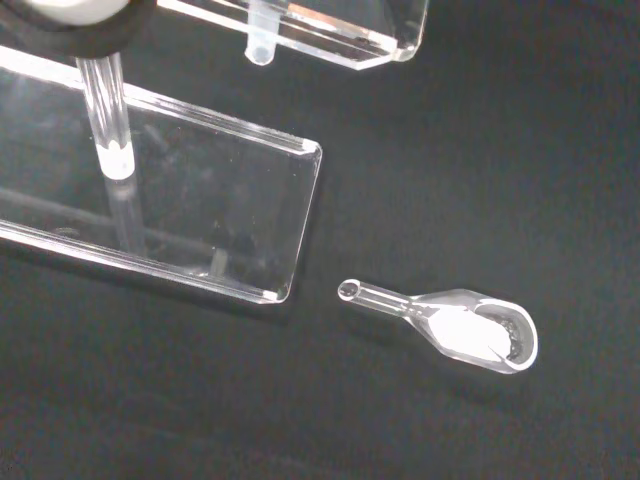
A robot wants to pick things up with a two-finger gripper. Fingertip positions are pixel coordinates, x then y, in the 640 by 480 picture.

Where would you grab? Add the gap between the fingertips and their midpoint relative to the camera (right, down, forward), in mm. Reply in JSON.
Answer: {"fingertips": [[423, 274], [529, 380]], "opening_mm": 77, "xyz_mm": [80, 45, 322]}

